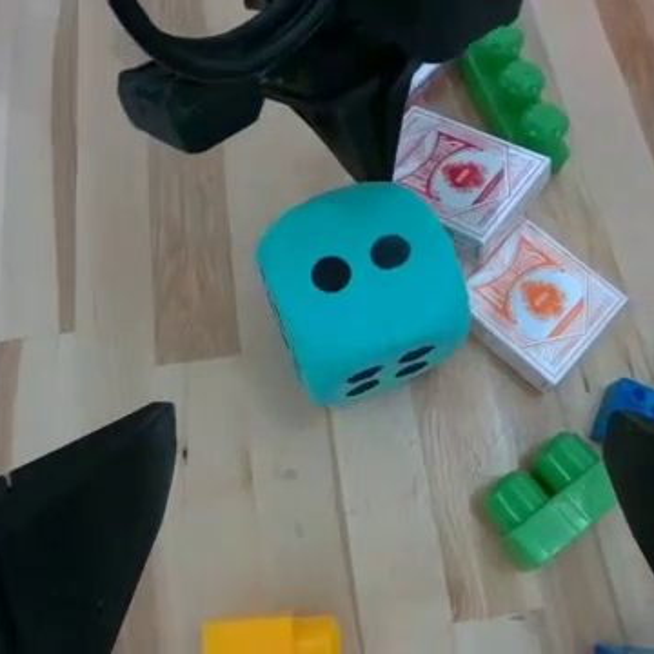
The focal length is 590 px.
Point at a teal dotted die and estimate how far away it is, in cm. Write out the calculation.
Pixel: (356, 253)
Edges: (279, 317), (455, 258)
Size in the image = √((455 − 279)² + (317 − 258)²) = 186 px
True size ≈ 7.8 cm
Distance = focal length × true size / size in the image = 590 × 7.8 / 186 = 24.7 cm
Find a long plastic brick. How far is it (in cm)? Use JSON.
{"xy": [631, 396], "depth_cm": 29.1}
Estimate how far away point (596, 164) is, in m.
0.362
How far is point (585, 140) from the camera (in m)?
0.368
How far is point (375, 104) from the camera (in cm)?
25.8
